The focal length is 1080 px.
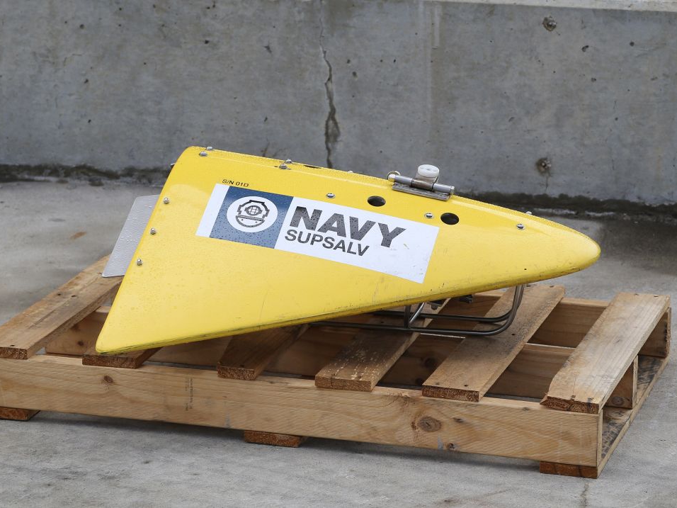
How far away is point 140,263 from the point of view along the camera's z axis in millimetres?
3149

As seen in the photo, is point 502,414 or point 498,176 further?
point 498,176

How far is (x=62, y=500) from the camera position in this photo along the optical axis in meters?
2.73

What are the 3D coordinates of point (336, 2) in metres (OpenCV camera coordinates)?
(-0.01, -1.26, 5.39)

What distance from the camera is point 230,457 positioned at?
3.01 metres

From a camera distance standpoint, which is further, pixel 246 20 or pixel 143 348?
pixel 246 20

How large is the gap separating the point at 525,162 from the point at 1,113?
9.38 ft

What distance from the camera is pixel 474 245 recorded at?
3051mm

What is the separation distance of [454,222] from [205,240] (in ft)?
2.39

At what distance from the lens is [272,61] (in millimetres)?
5564

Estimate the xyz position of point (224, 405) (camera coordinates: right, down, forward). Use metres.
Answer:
(-0.33, 0.44, 3.11)

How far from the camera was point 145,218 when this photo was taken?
134 inches

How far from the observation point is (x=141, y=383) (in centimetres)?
315

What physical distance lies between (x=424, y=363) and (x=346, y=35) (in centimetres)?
237

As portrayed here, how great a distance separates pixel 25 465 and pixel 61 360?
391 mm

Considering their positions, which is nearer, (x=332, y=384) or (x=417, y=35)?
(x=332, y=384)

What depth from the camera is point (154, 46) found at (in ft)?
18.6

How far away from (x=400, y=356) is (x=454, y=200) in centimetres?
56

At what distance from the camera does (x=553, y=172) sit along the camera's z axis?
539 centimetres

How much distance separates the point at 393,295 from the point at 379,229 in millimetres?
212

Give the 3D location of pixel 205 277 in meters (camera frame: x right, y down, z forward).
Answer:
(-0.38, 0.07, 3.09)
